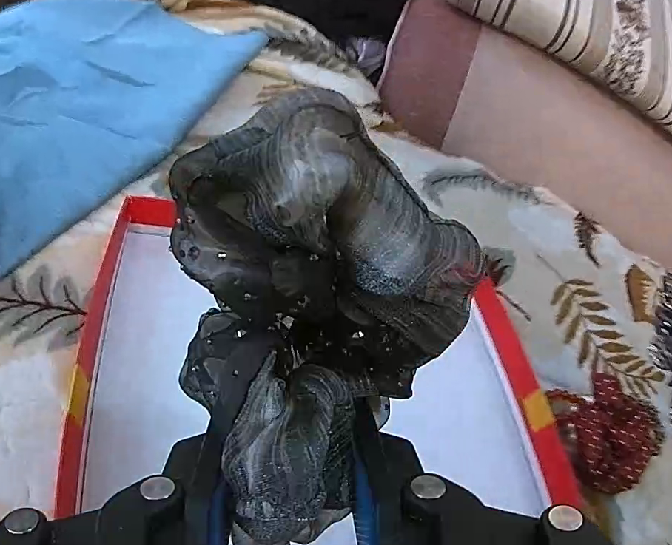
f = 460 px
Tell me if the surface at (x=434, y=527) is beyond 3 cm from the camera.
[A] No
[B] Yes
B
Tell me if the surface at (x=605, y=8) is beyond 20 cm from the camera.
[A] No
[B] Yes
B
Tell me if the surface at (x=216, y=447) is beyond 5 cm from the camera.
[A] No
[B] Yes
B
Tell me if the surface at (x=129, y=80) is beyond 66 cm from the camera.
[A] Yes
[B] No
B
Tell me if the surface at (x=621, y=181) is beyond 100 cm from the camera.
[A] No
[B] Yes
A
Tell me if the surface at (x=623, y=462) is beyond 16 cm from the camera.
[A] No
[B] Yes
B
